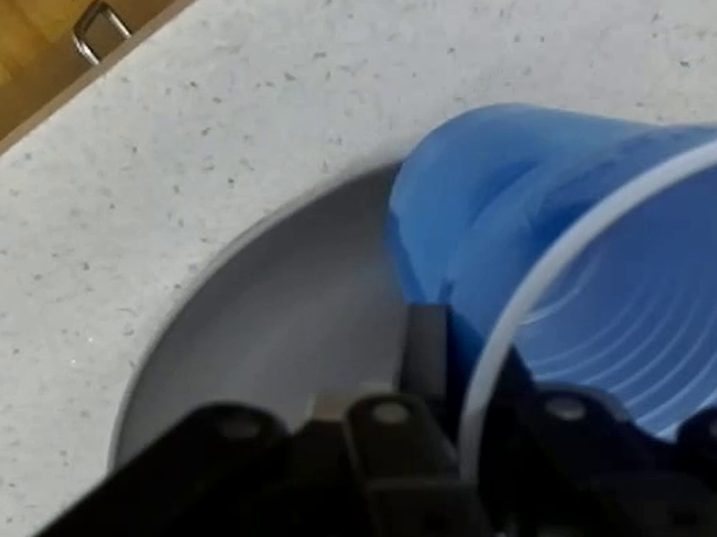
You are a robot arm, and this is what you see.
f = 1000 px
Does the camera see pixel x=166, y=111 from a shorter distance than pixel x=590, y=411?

No.

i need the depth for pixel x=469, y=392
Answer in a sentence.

The distance between the lens and pixel x=469, y=392 is 5.6 in.

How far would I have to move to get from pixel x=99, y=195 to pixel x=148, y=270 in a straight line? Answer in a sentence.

The distance from pixel x=99, y=195 to pixel x=148, y=270 is 1.2 in.

